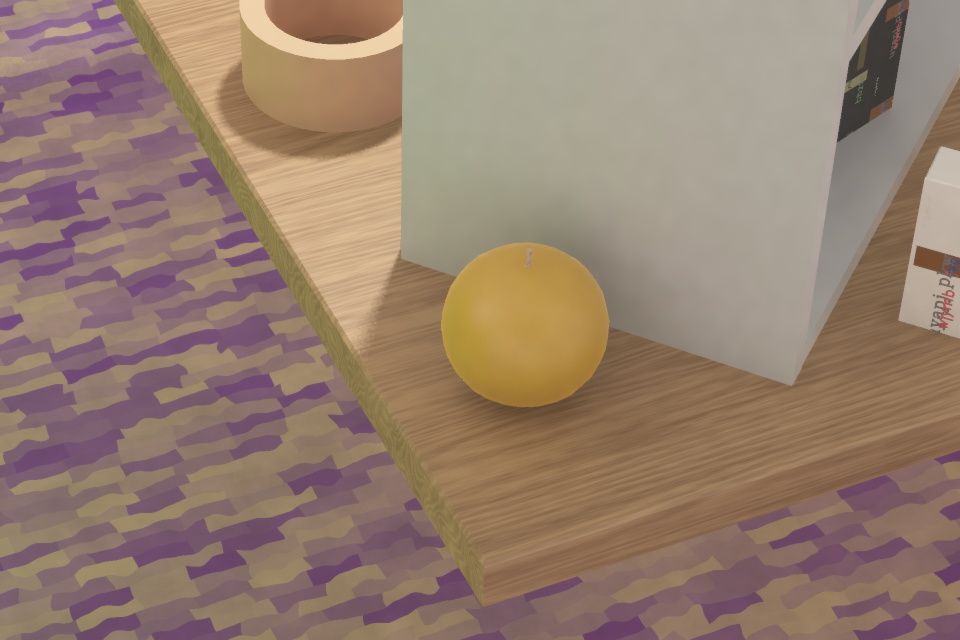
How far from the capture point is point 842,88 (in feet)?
3.650

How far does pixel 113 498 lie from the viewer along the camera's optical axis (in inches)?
84.39

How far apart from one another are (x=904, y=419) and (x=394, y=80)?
1.099 ft

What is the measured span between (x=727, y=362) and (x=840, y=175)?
148mm

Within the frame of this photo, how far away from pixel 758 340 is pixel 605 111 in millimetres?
137

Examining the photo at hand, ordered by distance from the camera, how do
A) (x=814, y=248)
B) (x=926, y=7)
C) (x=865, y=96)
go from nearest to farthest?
(x=814, y=248) < (x=865, y=96) < (x=926, y=7)

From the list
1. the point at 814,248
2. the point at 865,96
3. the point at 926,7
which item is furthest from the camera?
the point at 926,7

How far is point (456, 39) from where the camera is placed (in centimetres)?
117.8

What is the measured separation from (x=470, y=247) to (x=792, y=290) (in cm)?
16.9

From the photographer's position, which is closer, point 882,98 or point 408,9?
point 408,9

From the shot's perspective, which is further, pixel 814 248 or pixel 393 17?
pixel 393 17

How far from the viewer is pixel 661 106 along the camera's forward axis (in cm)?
115.0

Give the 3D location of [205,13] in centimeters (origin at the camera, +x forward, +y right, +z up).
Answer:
(143.6, -15.5, 17.3)

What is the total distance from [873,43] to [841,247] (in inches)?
4.50

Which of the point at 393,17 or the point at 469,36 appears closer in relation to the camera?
the point at 469,36

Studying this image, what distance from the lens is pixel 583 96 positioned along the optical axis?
3.825 ft

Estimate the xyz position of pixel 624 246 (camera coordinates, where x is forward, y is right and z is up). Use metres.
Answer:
(1.212, 0.069, 0.035)

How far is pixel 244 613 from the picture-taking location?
2.052 metres

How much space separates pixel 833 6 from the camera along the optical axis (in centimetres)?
107.7

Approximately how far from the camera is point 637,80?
1.147 meters

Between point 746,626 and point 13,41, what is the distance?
3.434ft

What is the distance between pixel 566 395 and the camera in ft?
3.890

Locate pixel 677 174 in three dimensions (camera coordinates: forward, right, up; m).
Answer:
(1.170, 0.091, 0.067)
